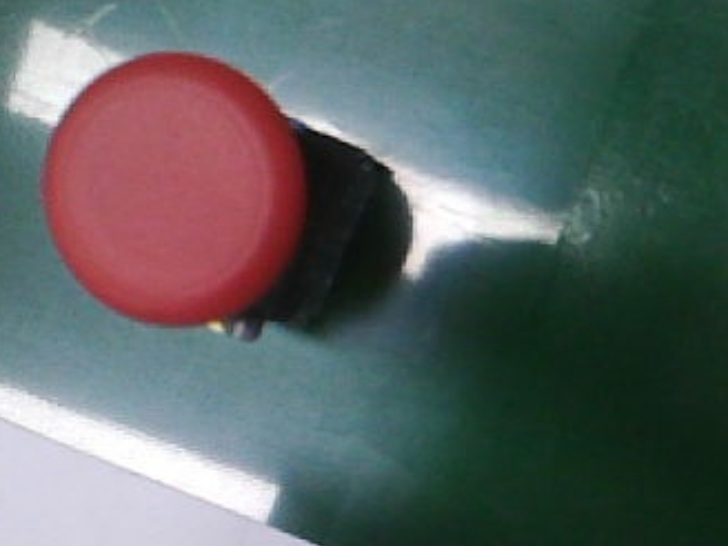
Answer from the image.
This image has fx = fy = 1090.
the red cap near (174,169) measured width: 4 centimetres
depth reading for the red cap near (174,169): 15 centimetres
